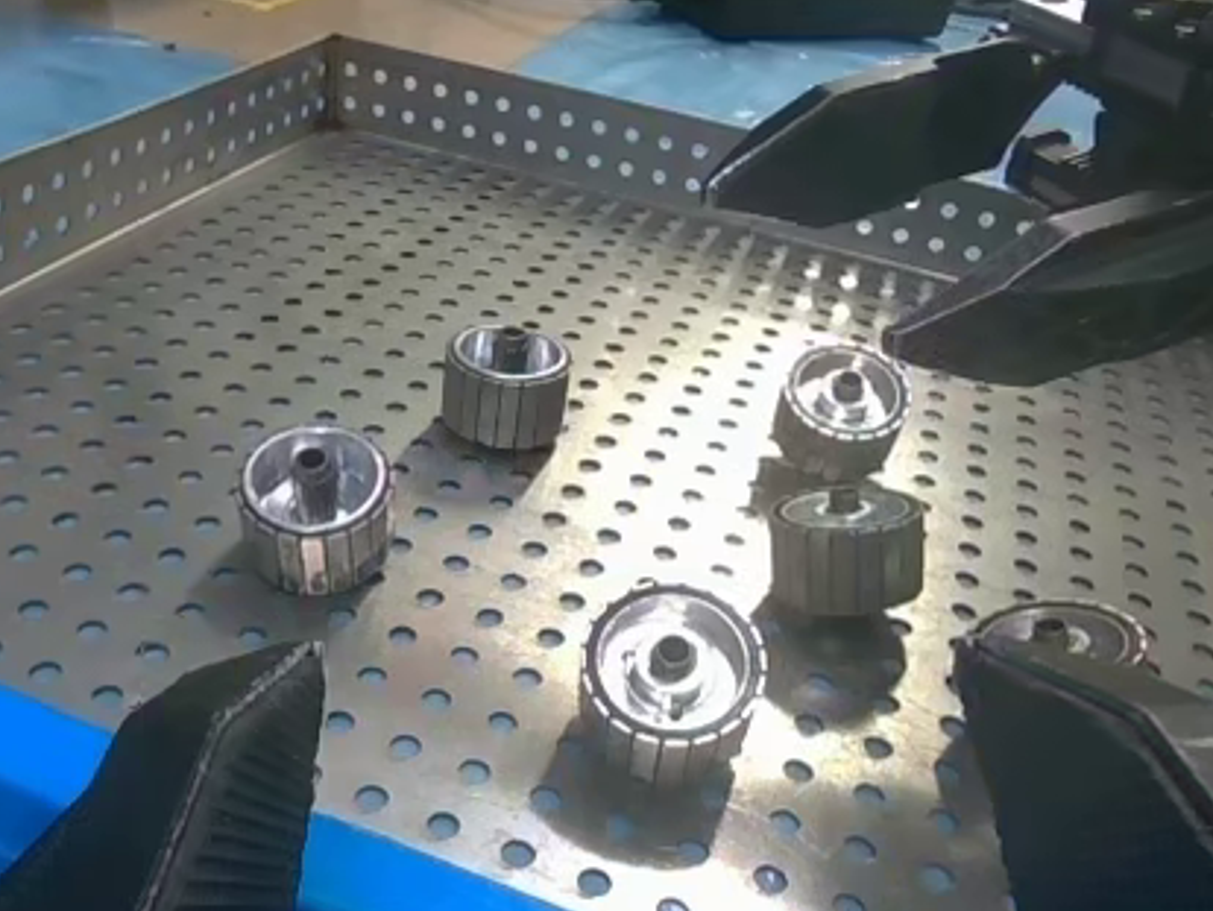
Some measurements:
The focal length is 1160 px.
the metal roller at x=317, y=481 width, estimated (meters) = 0.03
